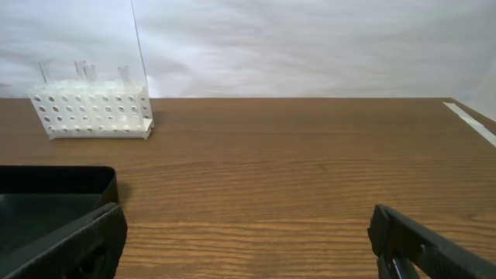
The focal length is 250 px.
(1) narrower than 20 cm, the translucent white rack? Yes or no?
Solution: Yes
(2) Tell me how long the translucent white rack is, end to end. Roughly is fine. Answer in a sentence.
Solution: The actual length of the translucent white rack is close to 18 cm.
